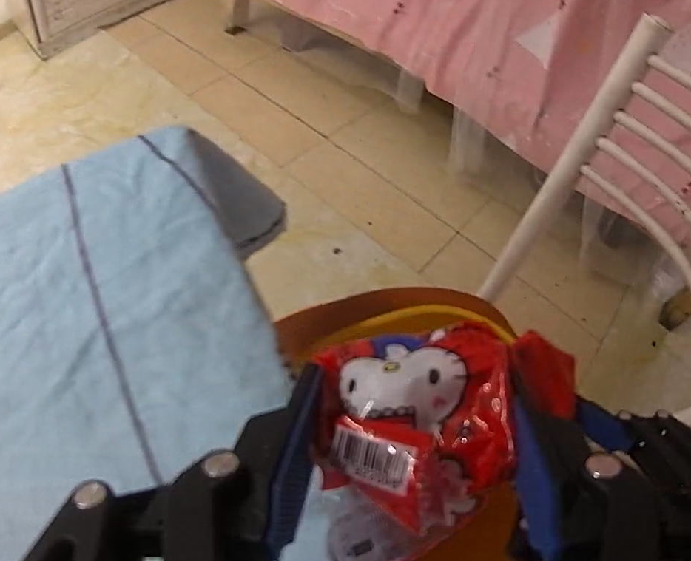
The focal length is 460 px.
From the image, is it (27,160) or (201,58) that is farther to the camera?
(201,58)

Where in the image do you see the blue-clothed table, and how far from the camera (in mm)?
(35,324), 197 mm

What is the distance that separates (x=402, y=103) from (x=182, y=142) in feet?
3.727

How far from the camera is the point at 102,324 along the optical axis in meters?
0.203

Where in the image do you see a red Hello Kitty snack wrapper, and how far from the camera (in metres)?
(427, 434), 0.095 metres

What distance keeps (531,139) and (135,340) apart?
111.7cm

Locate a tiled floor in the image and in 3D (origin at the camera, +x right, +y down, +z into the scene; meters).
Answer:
(368, 124), at (0.067, -0.507, 1.426)

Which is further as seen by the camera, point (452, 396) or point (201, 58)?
point (201, 58)

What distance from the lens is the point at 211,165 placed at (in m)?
0.321

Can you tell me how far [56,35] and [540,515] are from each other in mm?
2261

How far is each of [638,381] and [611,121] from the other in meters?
0.964

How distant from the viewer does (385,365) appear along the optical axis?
4.25 inches

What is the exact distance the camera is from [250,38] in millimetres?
1656

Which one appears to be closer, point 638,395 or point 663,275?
point 638,395

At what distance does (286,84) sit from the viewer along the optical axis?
1.505 metres

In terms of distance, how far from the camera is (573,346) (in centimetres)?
108.2

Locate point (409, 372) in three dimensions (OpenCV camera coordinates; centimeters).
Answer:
(1.5, 2.1, 10.5)

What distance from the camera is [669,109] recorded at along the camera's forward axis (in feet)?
1.022

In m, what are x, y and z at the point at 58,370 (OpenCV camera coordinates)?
(-0.142, 0.043, 0.188)

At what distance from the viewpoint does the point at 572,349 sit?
1.075 m
